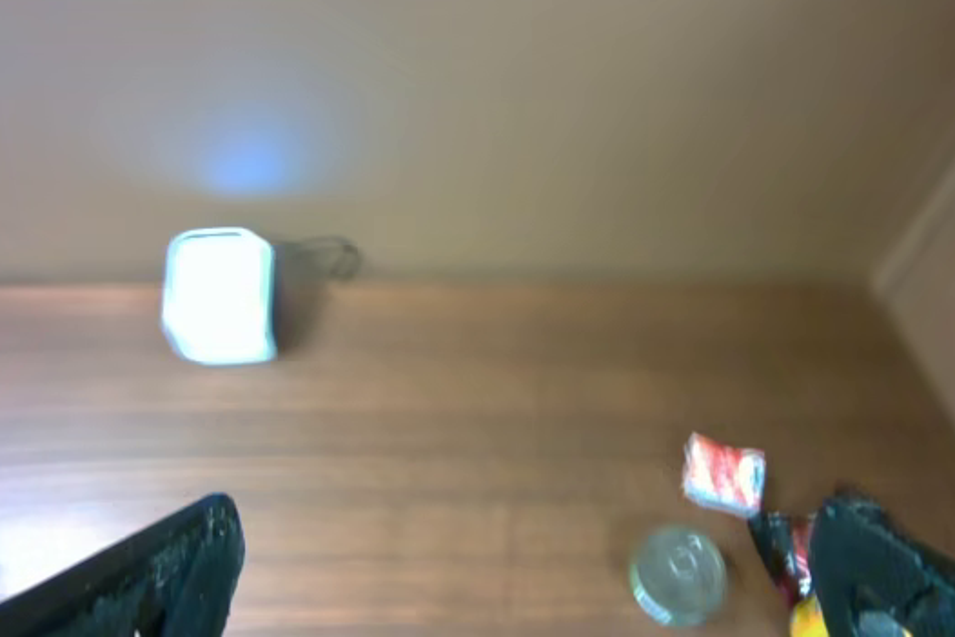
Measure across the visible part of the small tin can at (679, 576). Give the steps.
Real size ≈ 8.0 cm
Endpoints: (630, 576), (725, 576)
Apparent size = 725 − 630 = 95 px
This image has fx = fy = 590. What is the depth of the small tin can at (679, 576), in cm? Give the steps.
Depth = focal length × real size / apparent size = 590 × 8.0 / 95 = 49.7 cm
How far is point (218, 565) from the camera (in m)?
0.088
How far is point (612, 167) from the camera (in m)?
0.653
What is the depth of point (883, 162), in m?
0.669
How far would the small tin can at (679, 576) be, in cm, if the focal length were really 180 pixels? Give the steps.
Depth = focal length × real size / apparent size = 180 × 8.0 / 95 = 15.2 cm
